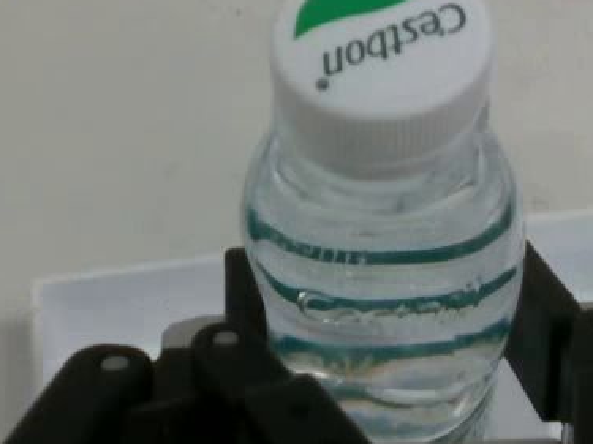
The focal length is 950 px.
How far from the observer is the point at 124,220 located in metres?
0.504

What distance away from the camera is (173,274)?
1.324 feet

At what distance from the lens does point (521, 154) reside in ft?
1.735

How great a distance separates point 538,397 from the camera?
0.173m

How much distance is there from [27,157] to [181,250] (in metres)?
0.107

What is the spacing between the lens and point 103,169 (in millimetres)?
520

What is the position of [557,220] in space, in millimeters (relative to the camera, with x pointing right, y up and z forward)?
(109, 1, 414)

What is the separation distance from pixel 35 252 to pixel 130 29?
162mm

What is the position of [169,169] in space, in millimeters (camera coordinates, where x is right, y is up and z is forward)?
(-69, 29, 521)

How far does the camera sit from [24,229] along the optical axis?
1.640 feet

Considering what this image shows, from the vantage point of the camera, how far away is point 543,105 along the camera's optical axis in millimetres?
546

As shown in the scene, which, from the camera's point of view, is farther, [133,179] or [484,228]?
[133,179]

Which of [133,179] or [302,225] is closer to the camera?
[302,225]

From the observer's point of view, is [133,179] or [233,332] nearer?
[233,332]

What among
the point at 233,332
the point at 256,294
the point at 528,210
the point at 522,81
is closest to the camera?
the point at 233,332

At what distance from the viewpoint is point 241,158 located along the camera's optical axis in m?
0.525

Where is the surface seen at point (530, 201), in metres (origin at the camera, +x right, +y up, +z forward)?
(0.122, 0.011, 0.514)

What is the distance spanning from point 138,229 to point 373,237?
36.0 cm

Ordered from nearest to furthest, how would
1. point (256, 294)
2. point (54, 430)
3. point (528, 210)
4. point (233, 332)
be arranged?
point (54, 430) < point (233, 332) < point (256, 294) < point (528, 210)

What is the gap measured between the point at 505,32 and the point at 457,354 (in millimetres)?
437

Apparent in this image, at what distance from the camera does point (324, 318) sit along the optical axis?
16.6 centimetres
